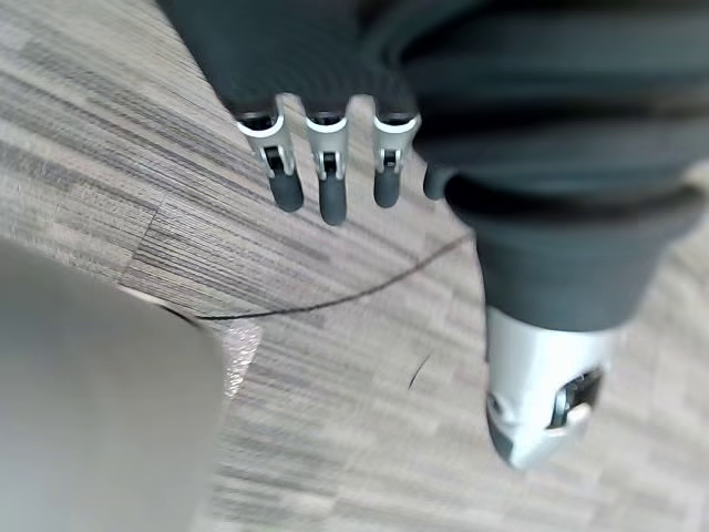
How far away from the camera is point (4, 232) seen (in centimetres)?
47.8

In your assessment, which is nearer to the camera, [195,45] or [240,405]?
[195,45]

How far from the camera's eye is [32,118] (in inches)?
19.76

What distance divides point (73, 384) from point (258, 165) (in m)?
0.540

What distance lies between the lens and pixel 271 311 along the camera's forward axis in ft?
2.082

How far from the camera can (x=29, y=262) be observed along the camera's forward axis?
0.196 metres

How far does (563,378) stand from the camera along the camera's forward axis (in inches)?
4.08

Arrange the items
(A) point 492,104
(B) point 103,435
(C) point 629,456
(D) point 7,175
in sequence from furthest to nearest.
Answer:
(C) point 629,456 → (D) point 7,175 → (B) point 103,435 → (A) point 492,104

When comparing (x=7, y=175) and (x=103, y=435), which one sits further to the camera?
(x=7, y=175)

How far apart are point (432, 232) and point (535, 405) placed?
712 mm

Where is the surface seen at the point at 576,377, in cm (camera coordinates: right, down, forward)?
(6.6, 3.2, 10.5)

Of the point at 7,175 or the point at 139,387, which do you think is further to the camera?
the point at 7,175

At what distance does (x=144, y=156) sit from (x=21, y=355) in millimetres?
509

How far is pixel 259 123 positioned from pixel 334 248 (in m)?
0.580

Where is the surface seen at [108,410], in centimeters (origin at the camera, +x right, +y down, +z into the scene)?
(-14.4, 7.7, 18.8)

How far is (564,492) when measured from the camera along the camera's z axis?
93.4cm

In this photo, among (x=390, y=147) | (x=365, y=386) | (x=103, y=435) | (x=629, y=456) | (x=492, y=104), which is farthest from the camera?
(x=629, y=456)

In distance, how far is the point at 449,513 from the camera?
0.766m

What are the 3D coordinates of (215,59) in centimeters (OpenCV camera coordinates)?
(-3.2, -4.6, 7.3)

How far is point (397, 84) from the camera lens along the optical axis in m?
0.071

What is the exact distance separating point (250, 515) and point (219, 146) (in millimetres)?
663

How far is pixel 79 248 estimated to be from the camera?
1.694 ft
